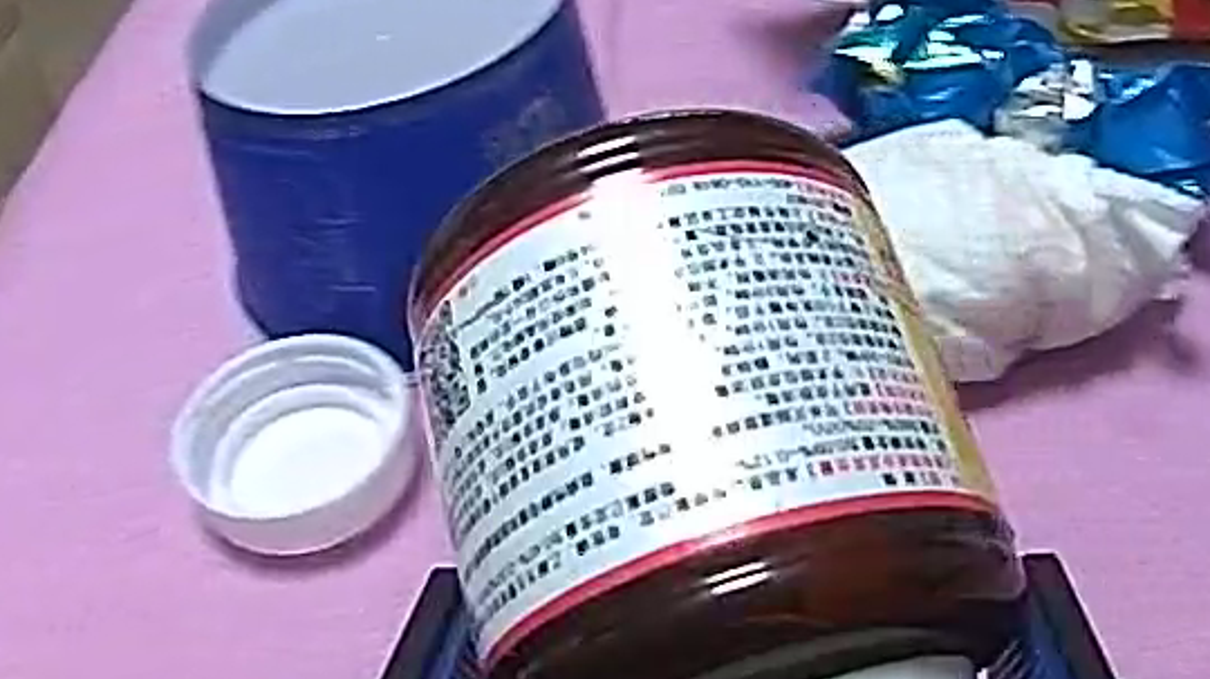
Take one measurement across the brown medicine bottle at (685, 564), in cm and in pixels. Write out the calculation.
True size ≈ 4.0 cm
Opposite edges: (475, 628), (985, 474)
Size in pixels = √((985 − 475)² + (628 − 474)²) = 533 px
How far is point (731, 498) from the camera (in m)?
0.09
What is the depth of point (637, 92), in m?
0.30
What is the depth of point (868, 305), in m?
0.11
